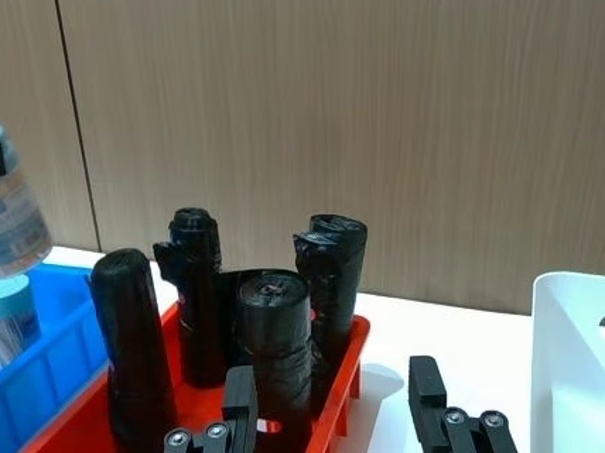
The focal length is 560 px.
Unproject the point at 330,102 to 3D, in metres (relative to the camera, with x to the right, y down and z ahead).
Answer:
(0.029, -0.132, 0.585)

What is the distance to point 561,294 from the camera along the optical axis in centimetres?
44.6

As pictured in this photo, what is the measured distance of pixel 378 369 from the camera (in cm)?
52.8

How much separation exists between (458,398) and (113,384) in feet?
0.94

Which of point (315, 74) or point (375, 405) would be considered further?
point (315, 74)

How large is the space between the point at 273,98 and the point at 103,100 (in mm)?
225

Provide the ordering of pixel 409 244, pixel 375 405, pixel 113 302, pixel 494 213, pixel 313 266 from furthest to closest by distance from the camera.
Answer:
1. pixel 409 244
2. pixel 494 213
3. pixel 375 405
4. pixel 313 266
5. pixel 113 302

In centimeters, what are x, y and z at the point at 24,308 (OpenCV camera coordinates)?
(-25.3, 7.4, 51.5)

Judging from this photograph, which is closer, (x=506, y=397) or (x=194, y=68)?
(x=506, y=397)

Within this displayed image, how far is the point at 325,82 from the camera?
57.9 centimetres

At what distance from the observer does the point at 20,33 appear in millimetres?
684

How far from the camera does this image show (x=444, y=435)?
135 millimetres

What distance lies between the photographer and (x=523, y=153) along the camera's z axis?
53.7cm

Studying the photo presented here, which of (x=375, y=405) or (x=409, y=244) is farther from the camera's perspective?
(x=409, y=244)

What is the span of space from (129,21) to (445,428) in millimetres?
615

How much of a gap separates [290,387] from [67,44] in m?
0.53

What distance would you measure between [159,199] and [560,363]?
1.611ft

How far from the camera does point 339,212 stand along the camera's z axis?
0.63m

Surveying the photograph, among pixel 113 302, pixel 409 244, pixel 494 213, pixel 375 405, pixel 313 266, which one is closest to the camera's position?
pixel 113 302

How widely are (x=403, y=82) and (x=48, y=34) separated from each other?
43.4 centimetres

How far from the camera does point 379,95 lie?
565mm

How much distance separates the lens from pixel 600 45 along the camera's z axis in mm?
479

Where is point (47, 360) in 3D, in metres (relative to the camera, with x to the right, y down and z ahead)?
(-0.207, 0.109, 0.460)
